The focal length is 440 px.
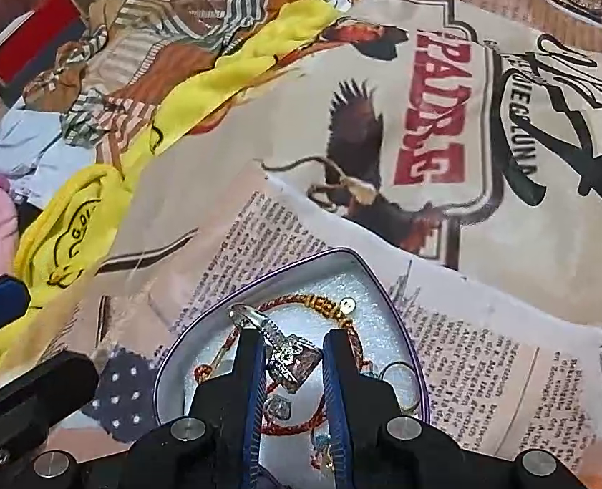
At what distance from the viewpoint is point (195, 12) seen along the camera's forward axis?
2.587ft

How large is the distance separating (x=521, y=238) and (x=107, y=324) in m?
0.228

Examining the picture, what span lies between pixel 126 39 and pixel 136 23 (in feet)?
0.213

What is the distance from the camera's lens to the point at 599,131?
195 mm

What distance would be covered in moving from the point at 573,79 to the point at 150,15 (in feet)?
2.495

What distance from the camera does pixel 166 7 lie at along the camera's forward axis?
2.482ft

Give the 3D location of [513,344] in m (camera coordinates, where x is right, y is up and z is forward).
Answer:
(0.091, -0.043, 0.170)

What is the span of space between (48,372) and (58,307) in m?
0.237

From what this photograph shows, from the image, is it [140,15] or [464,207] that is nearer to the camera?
[464,207]

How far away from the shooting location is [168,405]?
157 mm

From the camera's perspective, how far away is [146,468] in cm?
6.5

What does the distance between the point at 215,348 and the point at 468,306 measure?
0.109 metres

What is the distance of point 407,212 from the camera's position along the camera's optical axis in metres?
0.217

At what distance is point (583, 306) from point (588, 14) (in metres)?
0.373

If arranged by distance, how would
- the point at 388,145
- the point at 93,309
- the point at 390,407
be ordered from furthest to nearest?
the point at 93,309 → the point at 388,145 → the point at 390,407

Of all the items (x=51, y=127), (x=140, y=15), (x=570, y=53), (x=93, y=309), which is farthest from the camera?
(x=140, y=15)

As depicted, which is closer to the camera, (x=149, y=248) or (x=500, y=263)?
(x=500, y=263)

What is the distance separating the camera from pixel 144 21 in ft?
2.413

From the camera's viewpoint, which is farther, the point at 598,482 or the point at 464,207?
the point at 464,207

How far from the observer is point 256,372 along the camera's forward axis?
10.1cm

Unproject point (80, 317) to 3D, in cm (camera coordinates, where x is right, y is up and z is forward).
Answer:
(-14.3, -4.8, 26.1)

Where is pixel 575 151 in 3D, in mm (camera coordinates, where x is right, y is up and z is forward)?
(144, 48, 196)

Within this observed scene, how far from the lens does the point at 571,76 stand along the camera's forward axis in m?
0.258
